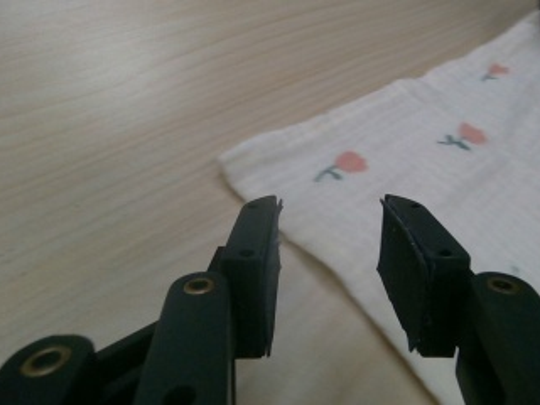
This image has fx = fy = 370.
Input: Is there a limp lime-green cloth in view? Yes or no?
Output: no
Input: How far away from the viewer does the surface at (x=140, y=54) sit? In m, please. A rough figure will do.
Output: about 0.20 metres
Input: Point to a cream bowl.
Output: no cream bowl in this image
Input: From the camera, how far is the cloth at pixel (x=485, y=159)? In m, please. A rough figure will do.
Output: about 0.20 metres
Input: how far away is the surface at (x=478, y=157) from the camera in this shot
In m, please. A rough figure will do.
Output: about 0.20 metres
